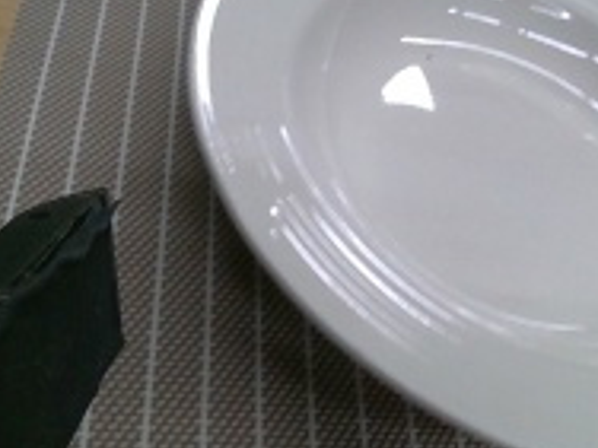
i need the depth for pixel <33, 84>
202 millimeters

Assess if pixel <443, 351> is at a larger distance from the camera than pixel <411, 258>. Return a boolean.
false

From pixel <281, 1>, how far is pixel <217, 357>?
104 millimeters

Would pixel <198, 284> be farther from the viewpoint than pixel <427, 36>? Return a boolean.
false

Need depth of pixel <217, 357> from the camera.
170 millimeters

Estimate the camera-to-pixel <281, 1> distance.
201 millimeters

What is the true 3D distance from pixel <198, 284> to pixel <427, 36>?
124 millimeters

